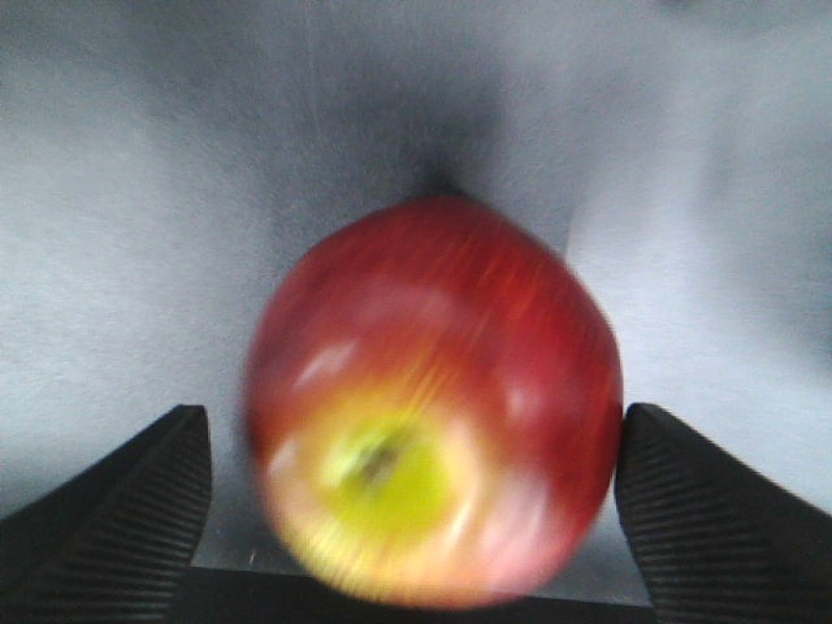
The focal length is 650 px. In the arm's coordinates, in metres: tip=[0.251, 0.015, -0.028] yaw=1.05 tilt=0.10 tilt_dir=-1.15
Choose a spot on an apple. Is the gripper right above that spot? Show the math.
Apple: pixel (434, 373)
Going straight down, the gripper lands at: (416, 463)
Error right in the image ≈ 0.003 m
Error up in the image ≈ 0.025 m
Image right, in the arm's axes = (cos(yaw), sin(yaw)) = (cos(1.05), sin(1.05)) = (0.498, 0.867)
Image up, in the arm's axes = (-sin(yaw), cos(yaw)) = (-0.867, 0.498)
Move = error right × image right + error up × image up = 0.003 × (0.498, 0.867) + 0.025 × (-0.867, 0.498) = (-0.020, 0.015) m
Goal = tip + move = (0.251, 0.015) + (-0.020, 0.015) = (0.231, 0.030) m
Distance to move = √((-0.020)² + 0.015²) = 0.025 m
Lined up (within 0.02 m)? 0.025 ≥ 0.02, so no
